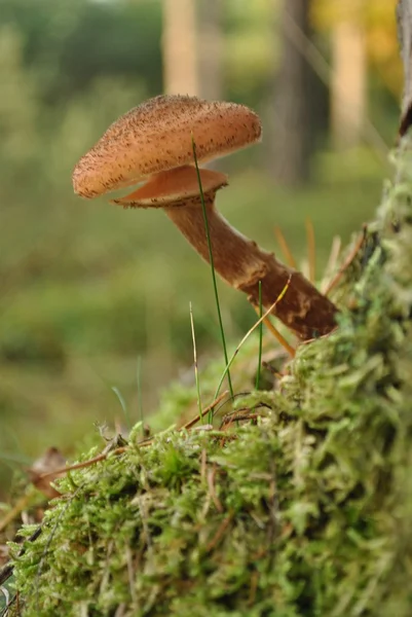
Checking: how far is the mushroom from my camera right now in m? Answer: Maybe 0.257 m.
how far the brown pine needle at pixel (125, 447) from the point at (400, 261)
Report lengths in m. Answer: The distance is about 0.077 m.
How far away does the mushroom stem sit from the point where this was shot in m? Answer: Around 0.276 m.
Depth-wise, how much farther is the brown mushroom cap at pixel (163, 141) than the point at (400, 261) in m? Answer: 0.044 m.
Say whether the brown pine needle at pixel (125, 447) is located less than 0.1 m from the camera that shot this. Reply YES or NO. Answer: NO.
